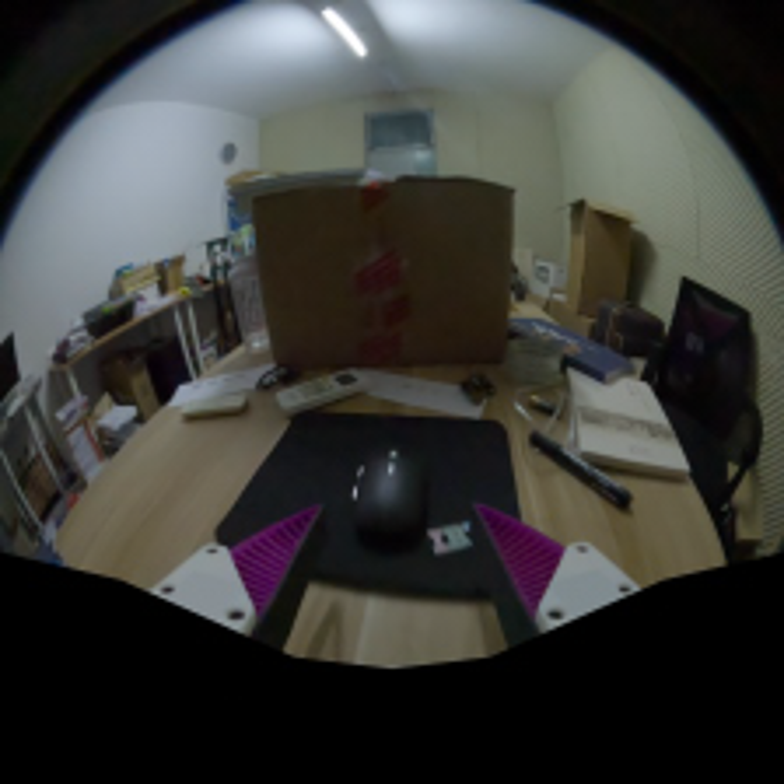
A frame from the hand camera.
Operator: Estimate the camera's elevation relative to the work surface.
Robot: 8.6 inches
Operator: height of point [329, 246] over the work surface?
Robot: 8.2 inches
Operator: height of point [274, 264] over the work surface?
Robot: 7.5 inches
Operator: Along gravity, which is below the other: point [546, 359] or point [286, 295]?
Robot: point [546, 359]
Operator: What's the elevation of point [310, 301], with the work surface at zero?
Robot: 4.9 inches
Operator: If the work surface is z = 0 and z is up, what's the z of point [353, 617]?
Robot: 0.0 inches
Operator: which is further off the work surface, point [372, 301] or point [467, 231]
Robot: point [467, 231]
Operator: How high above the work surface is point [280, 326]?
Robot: 3.4 inches
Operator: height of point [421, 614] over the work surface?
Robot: 0.0 inches
